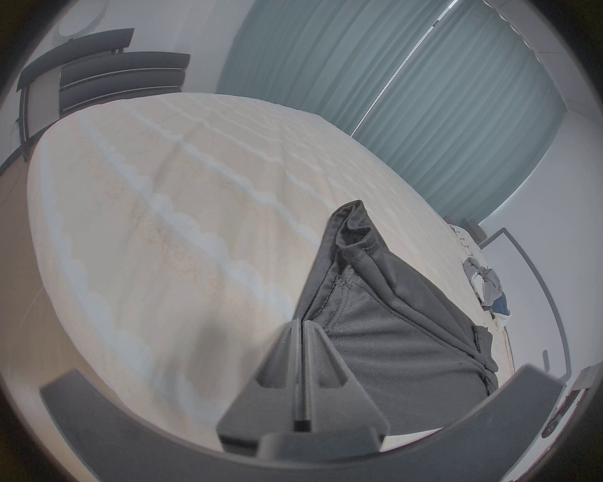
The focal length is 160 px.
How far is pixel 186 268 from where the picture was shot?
82 millimetres

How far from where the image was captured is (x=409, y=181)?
1.36 m

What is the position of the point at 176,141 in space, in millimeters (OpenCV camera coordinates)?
(-151, -121, 147)

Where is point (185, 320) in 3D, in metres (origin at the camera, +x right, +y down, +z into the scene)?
(-0.058, 0.039, 0.065)

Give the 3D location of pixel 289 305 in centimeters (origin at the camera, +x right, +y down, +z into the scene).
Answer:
(-0.8, 4.3, 10.6)

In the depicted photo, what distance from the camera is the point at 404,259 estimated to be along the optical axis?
23.1 centimetres

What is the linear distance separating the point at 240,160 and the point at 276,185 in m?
0.06

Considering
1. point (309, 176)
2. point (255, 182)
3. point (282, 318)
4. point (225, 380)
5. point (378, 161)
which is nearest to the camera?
point (225, 380)

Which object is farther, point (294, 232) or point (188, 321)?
point (294, 232)

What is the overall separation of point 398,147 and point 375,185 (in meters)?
1.27

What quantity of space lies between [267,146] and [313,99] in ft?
4.95

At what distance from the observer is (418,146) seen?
113.8 centimetres

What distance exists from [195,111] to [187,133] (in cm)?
12.3

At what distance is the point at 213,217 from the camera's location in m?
0.12

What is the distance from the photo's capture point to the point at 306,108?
127.2cm

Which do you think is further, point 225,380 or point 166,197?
point 166,197

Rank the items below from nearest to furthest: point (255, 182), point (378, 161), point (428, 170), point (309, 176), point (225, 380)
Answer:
point (225, 380) < point (255, 182) < point (309, 176) < point (378, 161) < point (428, 170)

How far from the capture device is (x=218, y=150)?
176 mm

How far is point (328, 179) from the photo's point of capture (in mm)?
264

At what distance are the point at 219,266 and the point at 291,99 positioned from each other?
1.80 meters

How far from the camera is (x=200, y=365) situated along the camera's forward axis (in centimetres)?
5.7

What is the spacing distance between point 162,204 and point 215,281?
0.07 meters

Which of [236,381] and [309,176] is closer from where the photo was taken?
[236,381]
